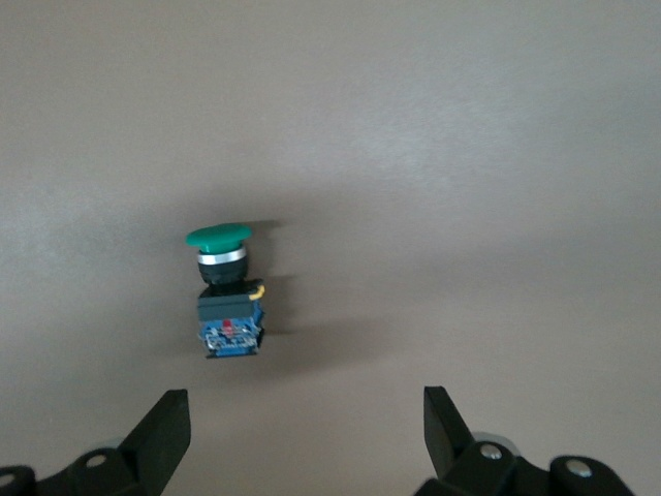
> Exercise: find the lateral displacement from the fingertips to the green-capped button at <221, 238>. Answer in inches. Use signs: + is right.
-2.3
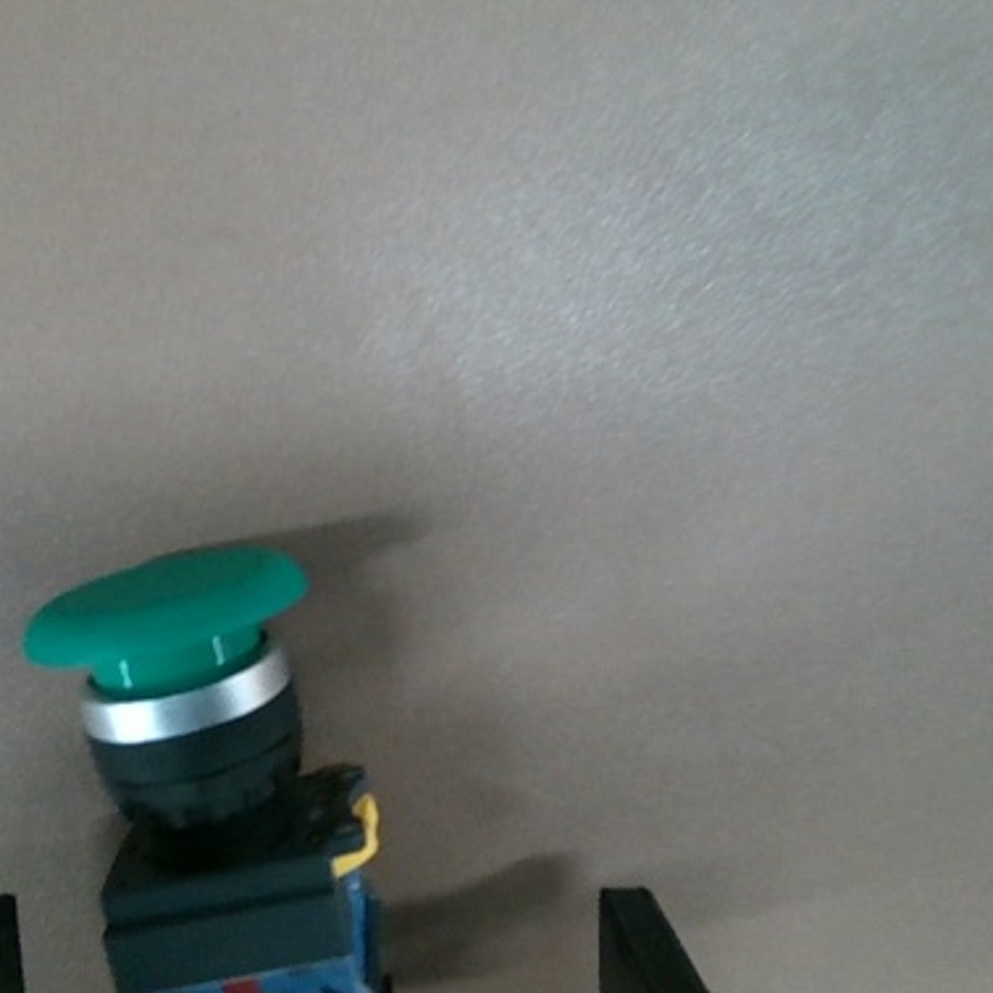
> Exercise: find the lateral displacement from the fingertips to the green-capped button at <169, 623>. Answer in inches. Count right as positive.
-0.7
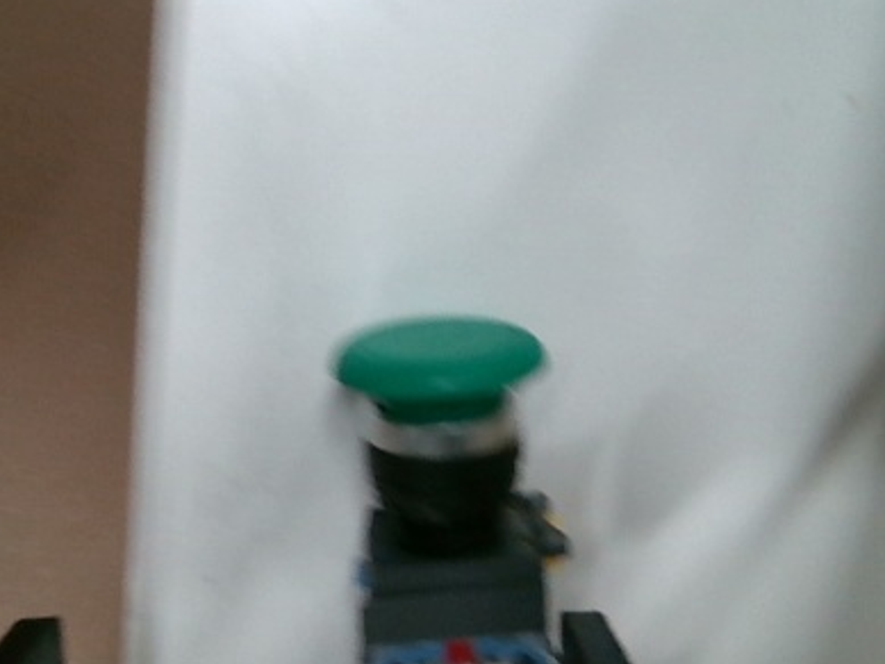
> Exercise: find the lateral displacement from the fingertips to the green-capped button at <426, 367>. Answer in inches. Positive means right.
+0.9
